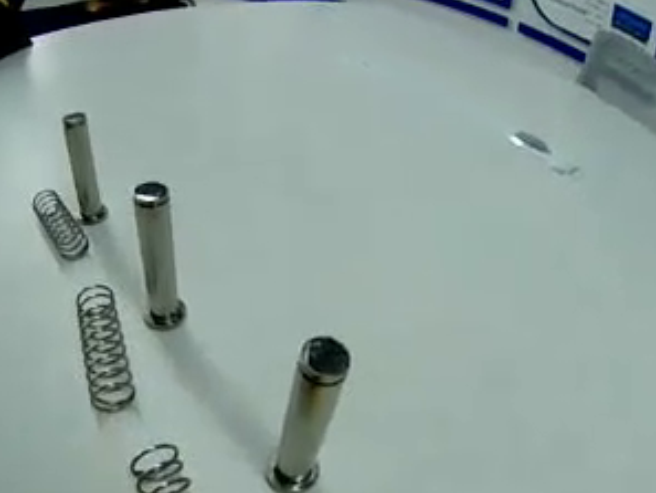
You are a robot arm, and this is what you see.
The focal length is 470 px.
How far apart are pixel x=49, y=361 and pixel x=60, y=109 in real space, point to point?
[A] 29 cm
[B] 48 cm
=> A
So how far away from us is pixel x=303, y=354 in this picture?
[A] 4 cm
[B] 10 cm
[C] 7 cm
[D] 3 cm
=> B
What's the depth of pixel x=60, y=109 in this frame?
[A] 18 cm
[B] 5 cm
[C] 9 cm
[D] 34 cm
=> D
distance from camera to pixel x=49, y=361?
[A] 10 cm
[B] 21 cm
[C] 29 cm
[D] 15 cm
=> D
